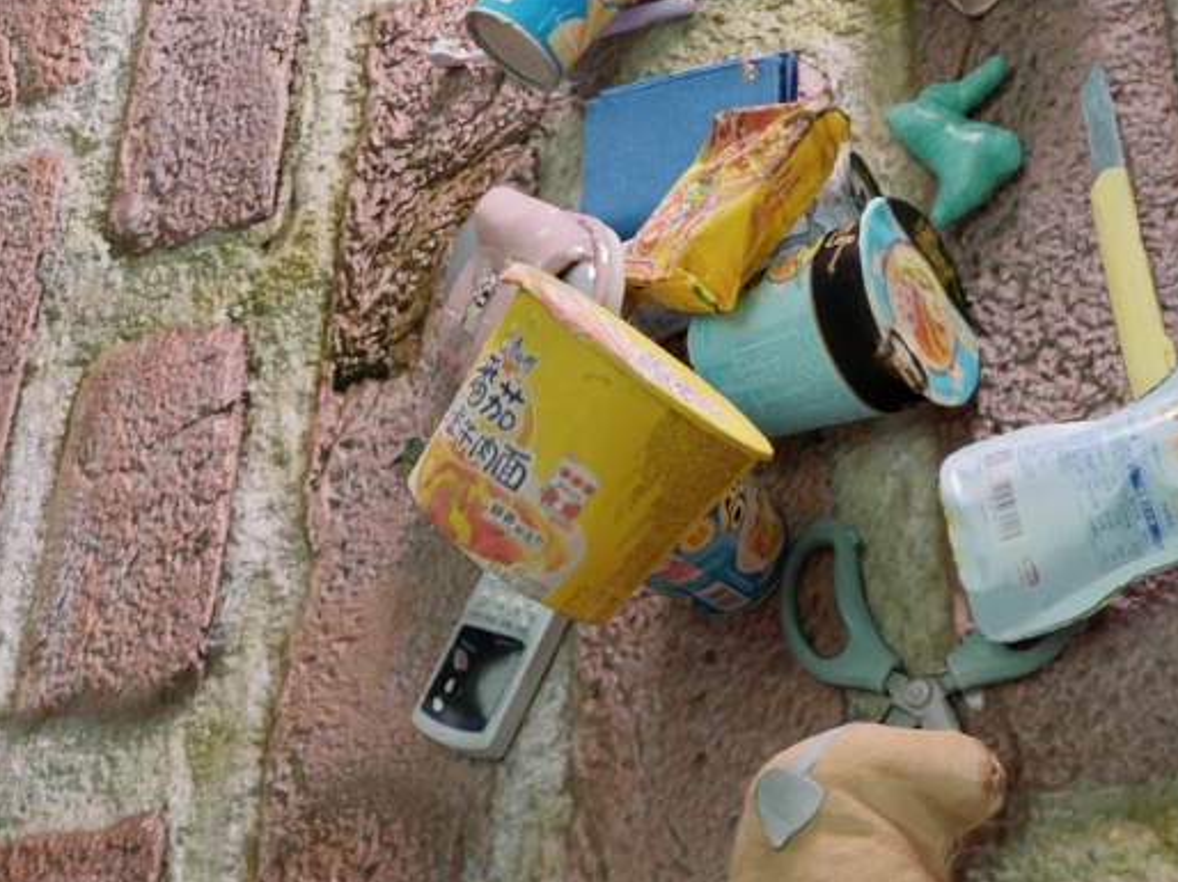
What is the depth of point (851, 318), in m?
1.005
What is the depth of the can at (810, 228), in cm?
113.9
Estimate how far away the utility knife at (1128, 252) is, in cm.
105.8
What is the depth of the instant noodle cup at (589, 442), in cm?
93.0
